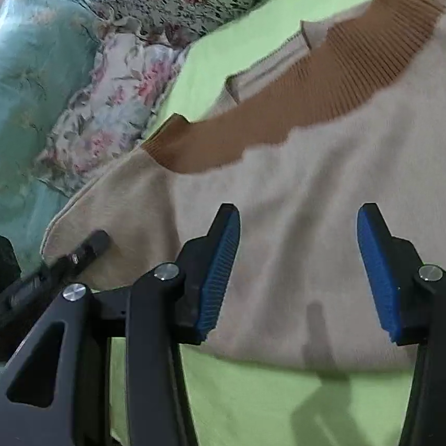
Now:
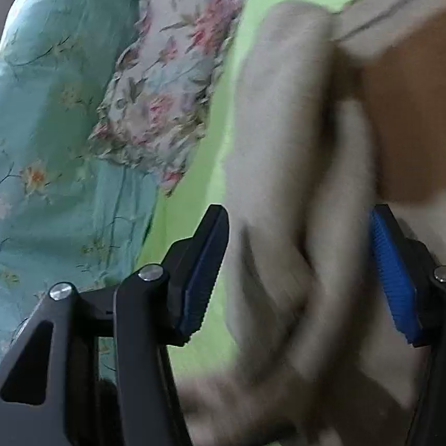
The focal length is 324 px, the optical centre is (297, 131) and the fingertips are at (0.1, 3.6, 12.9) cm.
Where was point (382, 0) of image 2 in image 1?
[273, 60]
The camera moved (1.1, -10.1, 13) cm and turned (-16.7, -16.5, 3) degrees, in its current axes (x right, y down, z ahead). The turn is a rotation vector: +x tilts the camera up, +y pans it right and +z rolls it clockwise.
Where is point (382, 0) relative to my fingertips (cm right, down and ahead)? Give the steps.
Same point in image 1: (273, 60)
Lens distortion: too large to triangulate
Estimated depth: about 19.0 cm
Right of the camera: about 5.5 cm
Down from the camera: about -8.4 cm
Offset = (right, down, depth) - fingertips = (5.5, -8.4, 19.0) - (0.1, 3.6, 12.9) = (5.4, -12.0, 6.1) cm
Between the fingers? no
